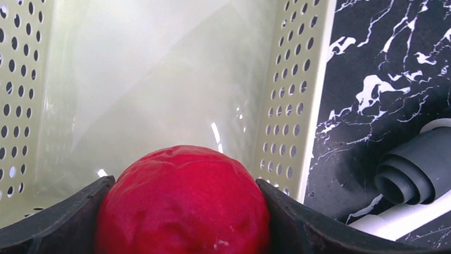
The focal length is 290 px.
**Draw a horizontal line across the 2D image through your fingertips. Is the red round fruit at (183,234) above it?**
no

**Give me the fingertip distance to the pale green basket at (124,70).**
approx. 5.5 in

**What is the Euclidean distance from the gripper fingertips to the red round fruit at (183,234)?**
approx. 2.4 in

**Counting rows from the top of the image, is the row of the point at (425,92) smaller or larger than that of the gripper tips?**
smaller

